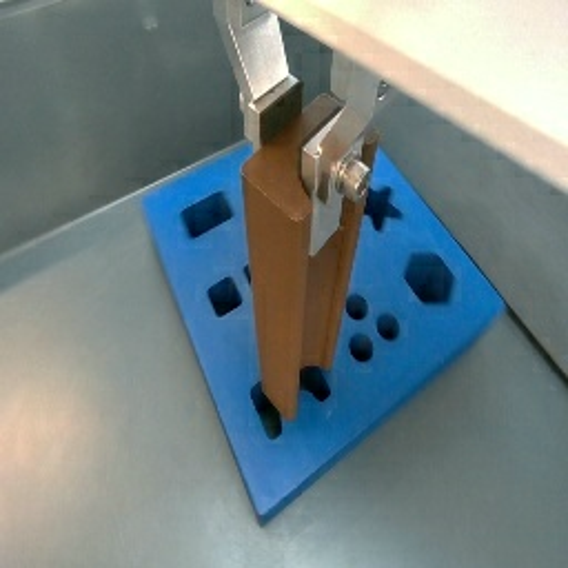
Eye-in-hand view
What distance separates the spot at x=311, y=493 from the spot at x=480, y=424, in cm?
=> Straight line: 15.0 centimeters.
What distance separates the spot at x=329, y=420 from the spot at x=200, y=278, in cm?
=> Straight line: 13.1 centimeters.
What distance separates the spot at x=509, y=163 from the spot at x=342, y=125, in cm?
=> Straight line: 30.1 centimeters.
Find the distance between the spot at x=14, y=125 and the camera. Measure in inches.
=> I'd say 12.0 inches.
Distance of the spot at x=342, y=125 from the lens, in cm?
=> Depth: 10.7 centimeters.
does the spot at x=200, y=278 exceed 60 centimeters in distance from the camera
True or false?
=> False
